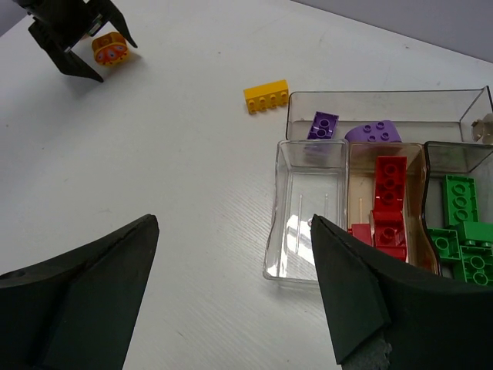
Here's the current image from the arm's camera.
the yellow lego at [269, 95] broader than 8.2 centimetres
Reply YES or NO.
NO
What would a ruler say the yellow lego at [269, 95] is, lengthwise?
approx. 6.2 centimetres
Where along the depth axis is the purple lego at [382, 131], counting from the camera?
approx. 36.6 centimetres
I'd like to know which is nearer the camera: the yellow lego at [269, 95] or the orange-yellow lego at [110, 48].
the yellow lego
